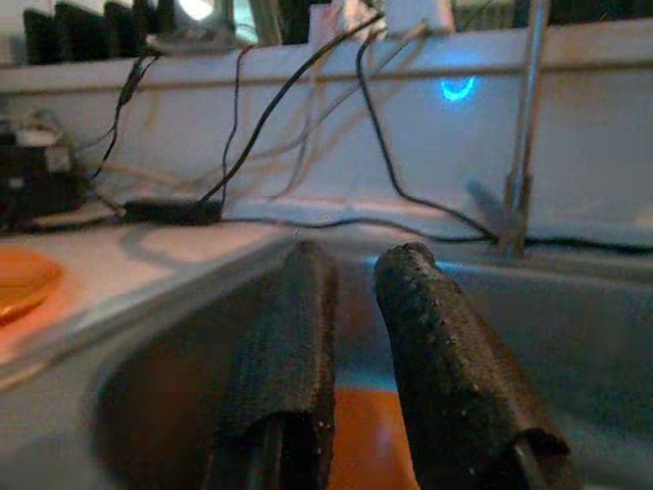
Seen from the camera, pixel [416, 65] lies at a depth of 18.2 in.
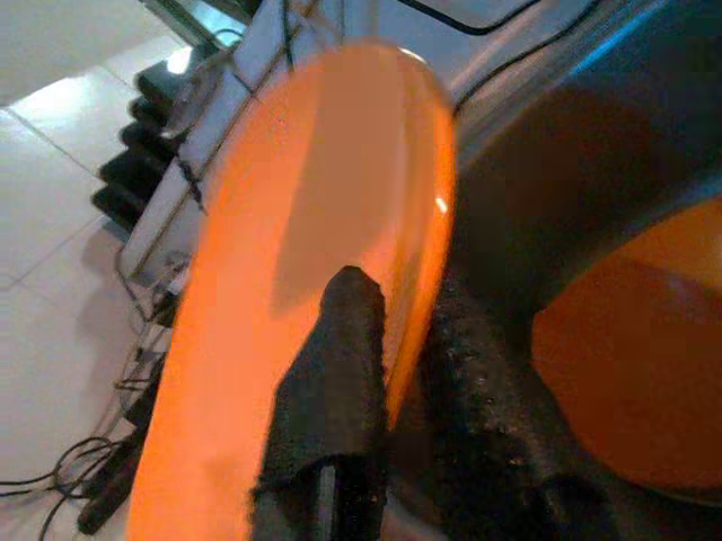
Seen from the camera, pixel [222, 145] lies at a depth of 23.5 in.
